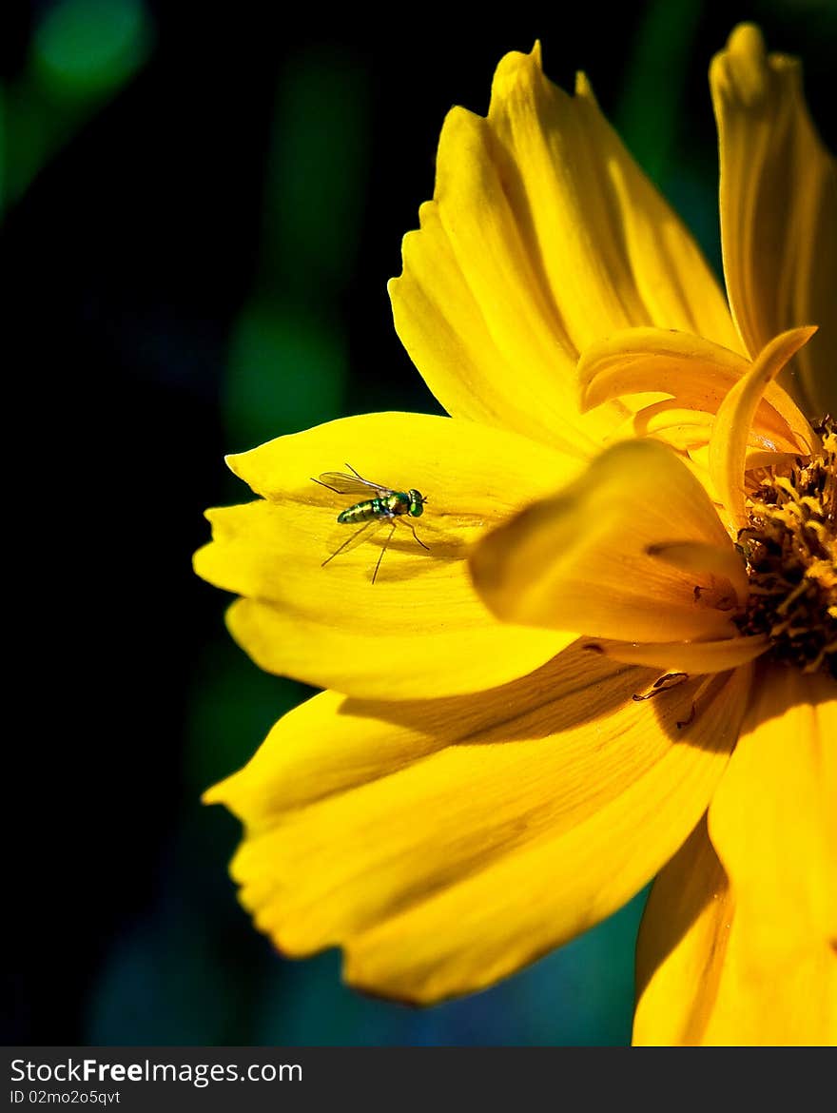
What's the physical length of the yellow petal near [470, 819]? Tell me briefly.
around 0.028 m

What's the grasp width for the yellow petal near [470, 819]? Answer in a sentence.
I'd say 0.015 m.

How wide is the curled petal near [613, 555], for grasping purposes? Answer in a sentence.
It measures about 0.010 m.

